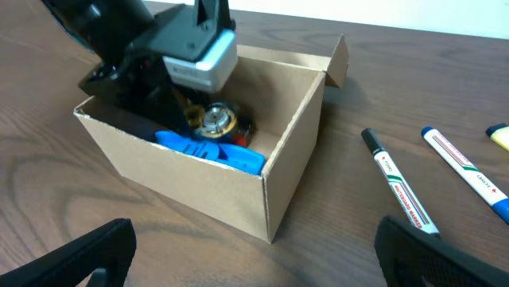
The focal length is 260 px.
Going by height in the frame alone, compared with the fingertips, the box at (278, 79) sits higher.
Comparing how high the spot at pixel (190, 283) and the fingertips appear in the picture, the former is lower.
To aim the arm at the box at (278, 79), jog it 26 millimetres right and 20 millimetres up.
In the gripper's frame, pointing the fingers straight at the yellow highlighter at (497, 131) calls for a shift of 269 millimetres right and 35 millimetres down.
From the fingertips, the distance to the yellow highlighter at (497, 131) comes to 332 millimetres.
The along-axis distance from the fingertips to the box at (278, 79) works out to 194 millimetres.
